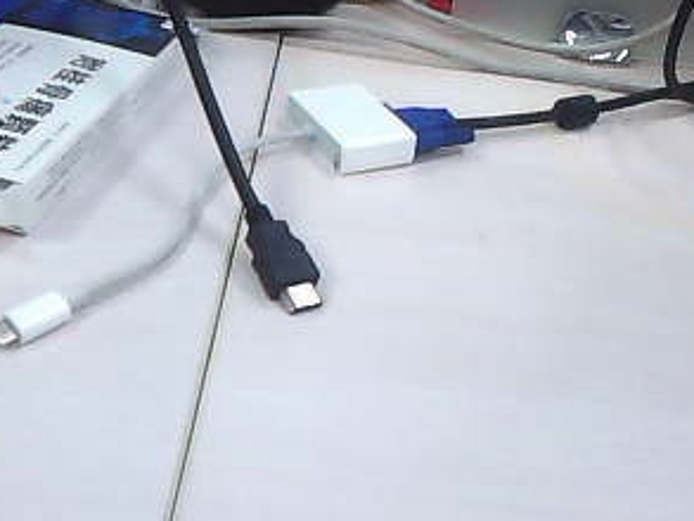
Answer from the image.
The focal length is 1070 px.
Q1. How far is the spot at (517, 292) from where the picture was taken? Give it in inches.
A1. 16.4 inches

Q2. Guess how far the spot at (387, 72) is from the lens. Give it in inches.
A2. 22.8 inches

Q3. the camera and the spot at (437, 271) more than 31 inches apart? (Y/N)
A3. N

Q4. By what amount is the spot at (15, 48) deeper than the spot at (617, 365)? Give it in inches.
A4. 4.1 inches

Q5. Depth order question: does the spot at (159, 429) come after the spot at (482, 98) going away from the camera? (Y/N)
A5. N

Q6. Q: distance between the spot at (437, 271) and the spot at (15, 48)? Give it in inches.
A6. 8.7 inches

